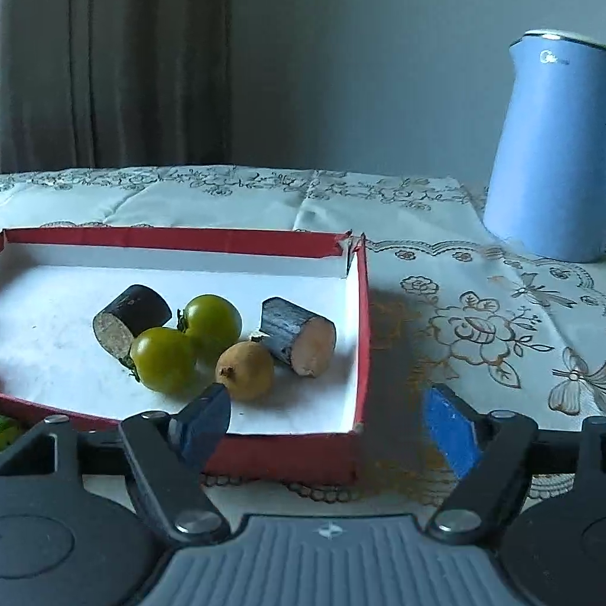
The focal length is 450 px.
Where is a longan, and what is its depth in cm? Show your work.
Location: (245, 370)
Opposite edges: (244, 341), (244, 402)
Span in pixels = 402 - 341 = 61 px
Real span ≈ 3.0 cm
Distance from the camera = focal length × real span / span in pixels = 450 × 3.0 / 61 = 22.1 cm
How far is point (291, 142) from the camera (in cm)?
120.8
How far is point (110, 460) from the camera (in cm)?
8.1
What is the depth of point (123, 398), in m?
0.209
